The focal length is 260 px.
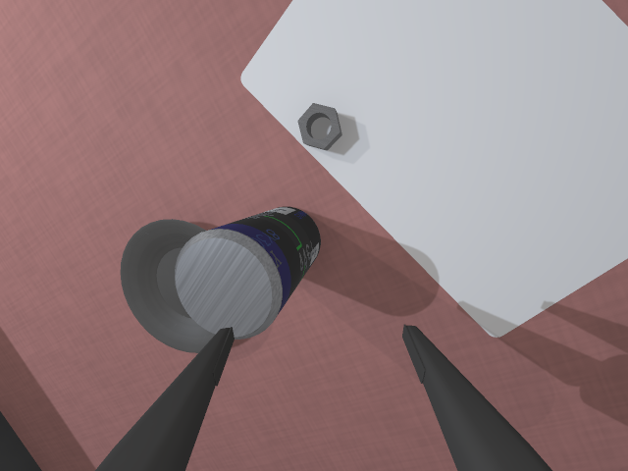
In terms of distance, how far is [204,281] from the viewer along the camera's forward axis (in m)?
0.14

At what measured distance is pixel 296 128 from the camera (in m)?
0.23

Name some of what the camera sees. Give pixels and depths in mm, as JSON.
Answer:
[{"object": "nut", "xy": [310, 119], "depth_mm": 218}, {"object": "can", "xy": [245, 270], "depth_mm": 136}, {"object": "plate", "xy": [158, 285], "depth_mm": 300}]

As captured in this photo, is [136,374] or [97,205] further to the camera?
[136,374]

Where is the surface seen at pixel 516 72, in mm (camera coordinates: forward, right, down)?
(192, 150, -121)

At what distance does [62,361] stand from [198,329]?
0.825ft

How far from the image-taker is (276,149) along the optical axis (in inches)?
9.53

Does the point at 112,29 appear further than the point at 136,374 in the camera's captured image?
No

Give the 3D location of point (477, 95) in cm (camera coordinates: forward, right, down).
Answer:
(20.0, 12.6, -10.8)

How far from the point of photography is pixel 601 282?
210 mm

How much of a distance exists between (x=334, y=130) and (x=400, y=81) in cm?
6.6

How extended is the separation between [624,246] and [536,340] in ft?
0.32

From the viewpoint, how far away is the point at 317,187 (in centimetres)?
24.2

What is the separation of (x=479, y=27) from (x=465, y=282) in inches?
7.84

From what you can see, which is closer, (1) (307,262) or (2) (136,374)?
(1) (307,262)

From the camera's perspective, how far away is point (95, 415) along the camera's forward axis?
0.38m

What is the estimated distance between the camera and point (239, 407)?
319 millimetres

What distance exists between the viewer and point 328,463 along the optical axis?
1.014 feet
